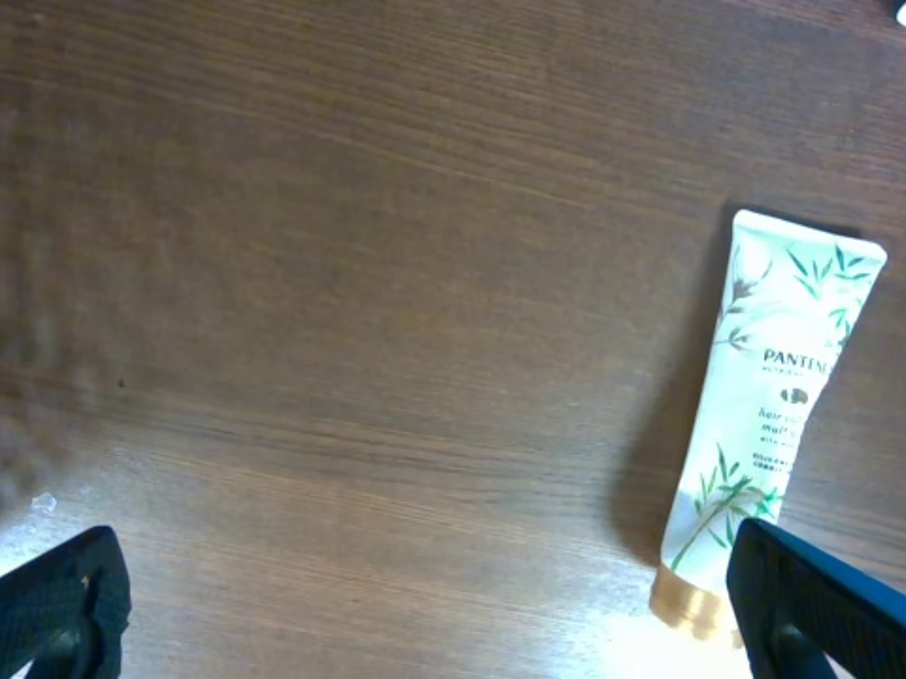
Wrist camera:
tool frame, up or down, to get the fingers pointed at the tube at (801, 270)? down
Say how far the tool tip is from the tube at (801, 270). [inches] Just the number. 11.0
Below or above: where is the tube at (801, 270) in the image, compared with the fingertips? above
